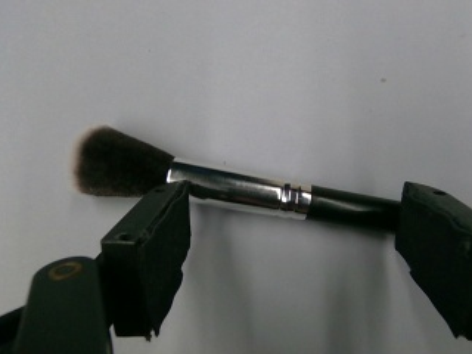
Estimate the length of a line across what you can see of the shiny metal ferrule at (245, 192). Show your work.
Physical size ≈ 4.3 cm
Endpoints: (167, 176), (308, 205)
Size in pixels = sqrt((308 - 167)^2 + (205 - 176)^2) = 144 px
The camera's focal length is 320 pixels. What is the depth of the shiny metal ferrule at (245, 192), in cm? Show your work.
Distance = focal length * physical size / size in pixels = 320 * 4.3 / 144 = 9.6 cm
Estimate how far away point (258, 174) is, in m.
0.109
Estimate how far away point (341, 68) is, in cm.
12.8
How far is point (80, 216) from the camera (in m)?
0.110
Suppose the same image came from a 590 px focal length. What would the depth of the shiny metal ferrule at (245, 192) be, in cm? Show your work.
Distance = focal length * physical size / size in pixels = 590 * 4.3 / 144 = 17.6 cm
